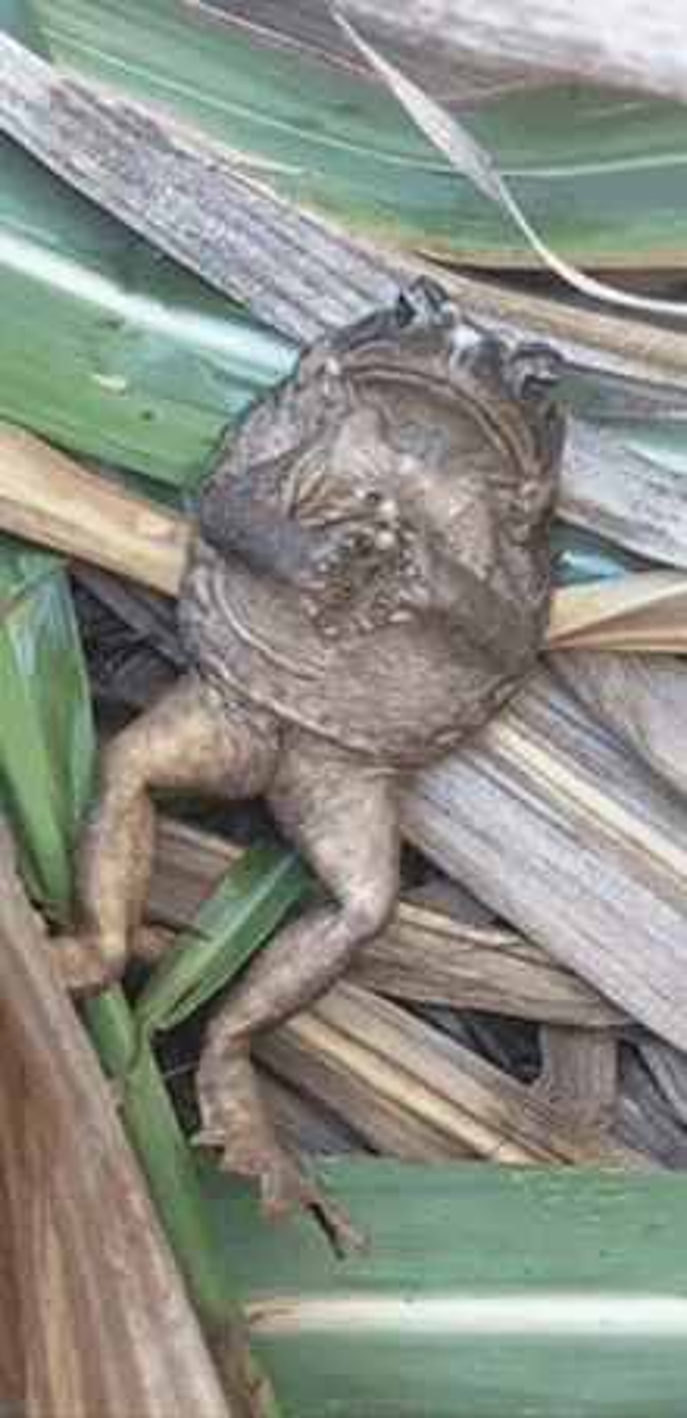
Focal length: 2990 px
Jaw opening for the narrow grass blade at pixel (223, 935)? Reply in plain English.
The narrow grass blade at pixel (223, 935): about 1.3 centimetres.
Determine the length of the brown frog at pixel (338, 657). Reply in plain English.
around 17.0 centimetres
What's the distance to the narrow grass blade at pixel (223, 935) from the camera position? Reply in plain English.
59.0 centimetres from the camera.
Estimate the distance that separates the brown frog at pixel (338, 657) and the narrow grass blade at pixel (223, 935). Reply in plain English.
6.0 centimetres
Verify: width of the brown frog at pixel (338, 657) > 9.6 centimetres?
no
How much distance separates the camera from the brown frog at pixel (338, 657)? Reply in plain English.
Around 58.4 centimetres.
